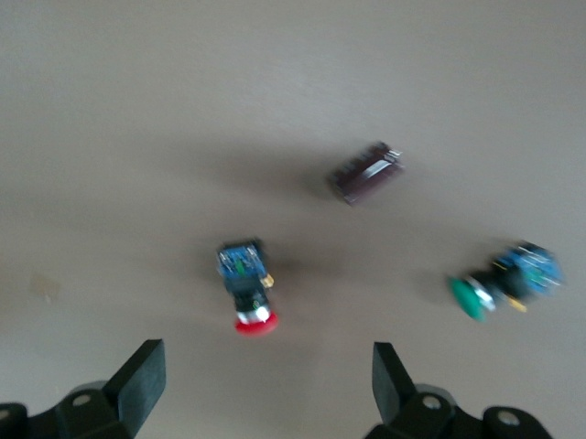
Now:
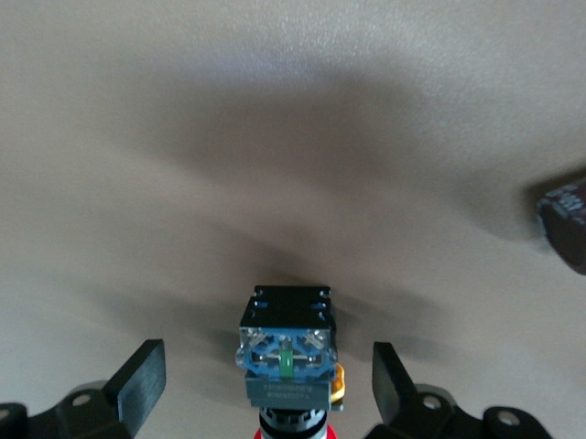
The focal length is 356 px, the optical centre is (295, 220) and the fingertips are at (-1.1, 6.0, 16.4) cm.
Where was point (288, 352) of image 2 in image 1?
[241, 264]
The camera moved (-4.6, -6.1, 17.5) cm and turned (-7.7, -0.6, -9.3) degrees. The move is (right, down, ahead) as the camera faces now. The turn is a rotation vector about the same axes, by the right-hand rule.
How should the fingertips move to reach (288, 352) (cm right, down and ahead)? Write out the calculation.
Same point in image 1: (241, 264)
Lens distortion: small
Without the rotation = (241, 264) rotated by (7.7, 0.6, 9.3) degrees = (243, 207)
Parallax in y = 207 - 352 = -145 px
Pixels from centre = 207 - 220 = -13 px
Depth = (focal length * move down - pixels from centre * move ahead) / parallax = (356 * (-6.1) - (-13) * 17.5) / (-145) = (-2171.6 - (-227.5)) / (-145) = -1944.1 / (-145) = 13.4 cm
Right of the camera = (x - centre x) * depth / focal length = (288 - 295) * 13.4 / 356 = -0.3 cm
Down from the camera = (y - centre y) * depth / focal length = (352 - 220) * 13.4 / 356 = 5.0 cm
From the fingertips = (right, down, depth) - fingertips = (-0.3, 5.0, 13.4) - (-1.1, 6.0, 16.4) = (0.8, -1.0, -3.0) cm
Is that point where the fingertips would close? maybe
